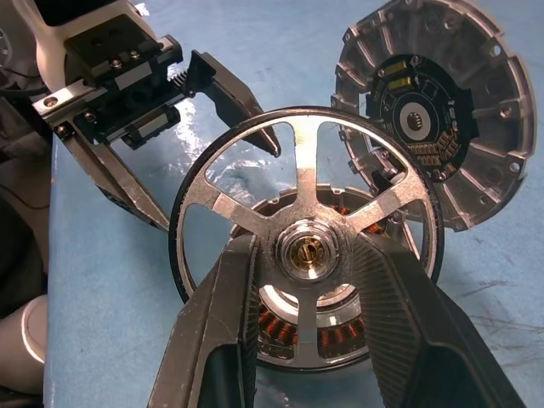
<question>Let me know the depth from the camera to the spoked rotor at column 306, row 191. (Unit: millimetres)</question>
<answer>94mm</answer>
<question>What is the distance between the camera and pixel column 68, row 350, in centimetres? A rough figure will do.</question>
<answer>18cm</answer>
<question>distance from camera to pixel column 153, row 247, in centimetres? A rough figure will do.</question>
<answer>21cm</answer>
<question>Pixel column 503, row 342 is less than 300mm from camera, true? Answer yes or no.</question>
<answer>yes</answer>
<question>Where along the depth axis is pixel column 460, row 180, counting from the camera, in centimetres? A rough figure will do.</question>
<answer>12cm</answer>
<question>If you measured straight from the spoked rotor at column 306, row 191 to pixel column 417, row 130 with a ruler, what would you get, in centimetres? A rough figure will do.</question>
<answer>7cm</answer>
